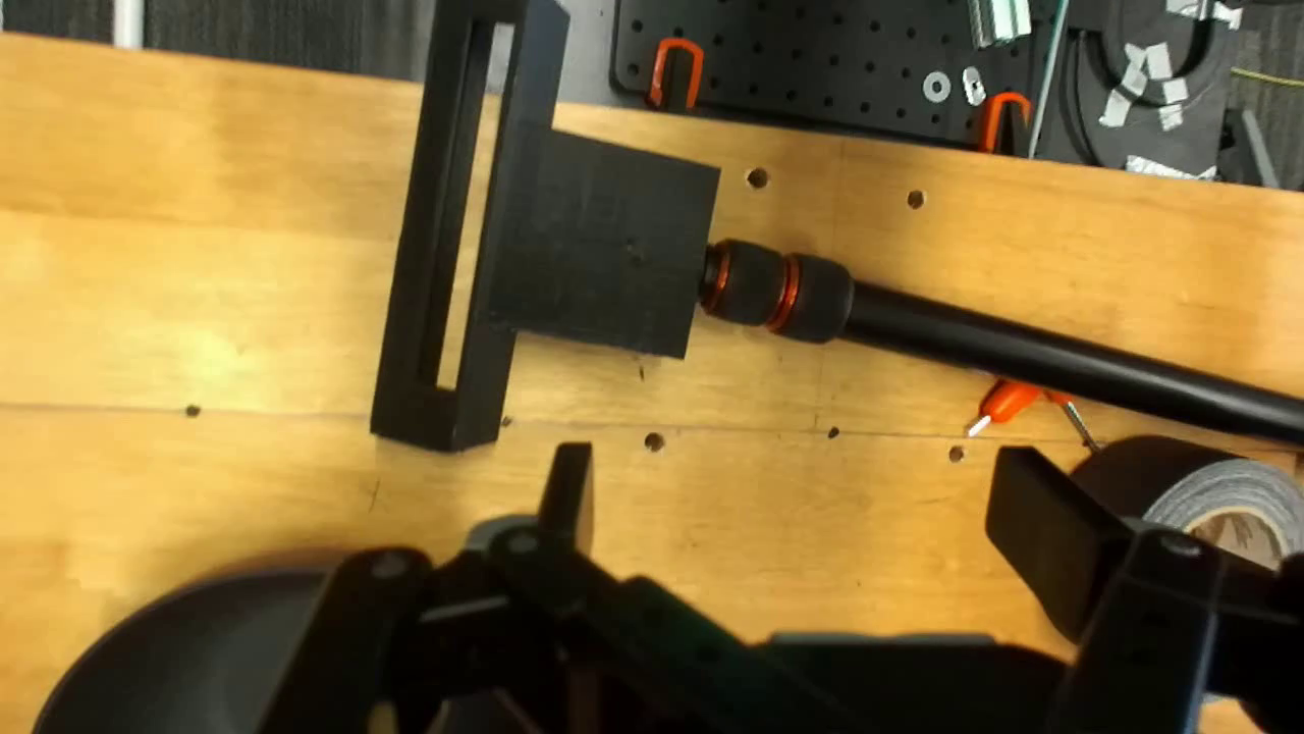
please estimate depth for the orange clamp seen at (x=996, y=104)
The camera's distance to the orange clamp seen at (x=996, y=104) comes out to 490 millimeters.

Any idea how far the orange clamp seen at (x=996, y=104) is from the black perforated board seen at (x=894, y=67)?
The real-world distance between the orange clamp seen at (x=996, y=104) and the black perforated board seen at (x=894, y=67) is approximately 73 millimeters.

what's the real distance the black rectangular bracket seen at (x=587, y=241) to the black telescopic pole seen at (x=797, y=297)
Going straight from the black rectangular bracket seen at (x=587, y=241) to the black telescopic pole seen at (x=797, y=297) covers 87 millimeters.

